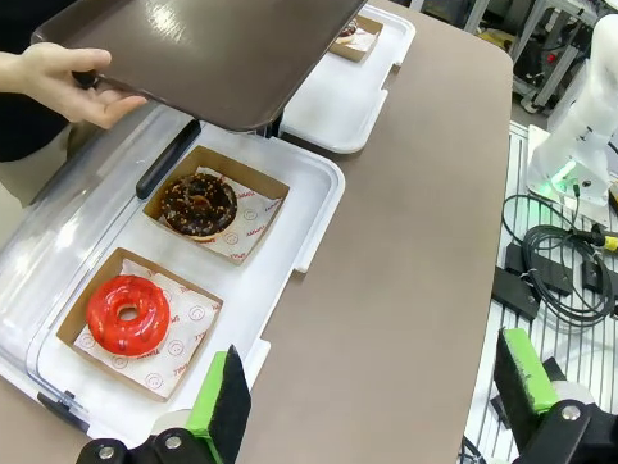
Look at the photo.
the surface at (584,50) depth = 2037mm
the surface at (367,260) depth = 599mm
the surface at (587,299) depth = 805mm
the surface at (276,368) depth = 501mm
